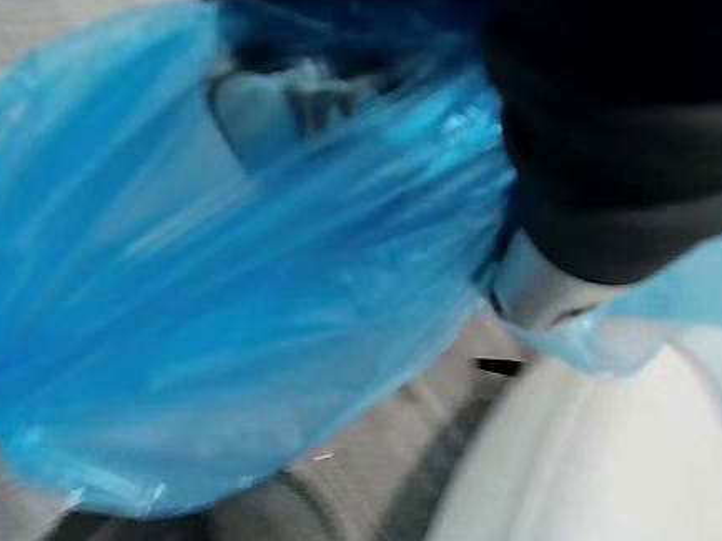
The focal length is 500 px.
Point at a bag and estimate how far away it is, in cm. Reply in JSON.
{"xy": [213, 220], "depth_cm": 10.4}
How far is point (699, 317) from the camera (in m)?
0.145
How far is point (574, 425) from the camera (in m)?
0.595
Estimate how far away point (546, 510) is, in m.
0.510
